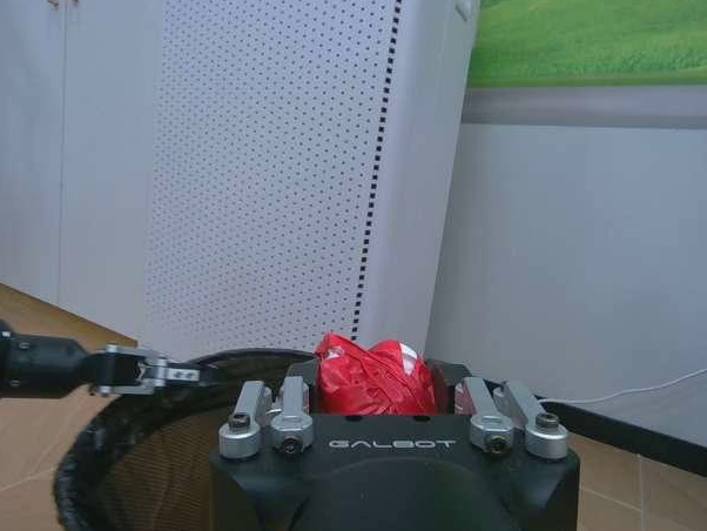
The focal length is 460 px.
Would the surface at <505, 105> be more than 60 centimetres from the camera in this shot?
Yes.
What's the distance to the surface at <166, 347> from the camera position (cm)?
Close to 95.3 centimetres.
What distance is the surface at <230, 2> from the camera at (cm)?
The surface at <230, 2> sits about 80.8 centimetres away.
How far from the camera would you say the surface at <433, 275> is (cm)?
93.2 centimetres, roughly.
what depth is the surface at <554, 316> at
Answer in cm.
The camera is 107.3 centimetres from the surface at <554, 316>.
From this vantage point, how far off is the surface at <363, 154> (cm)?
69.6 centimetres, roughly.
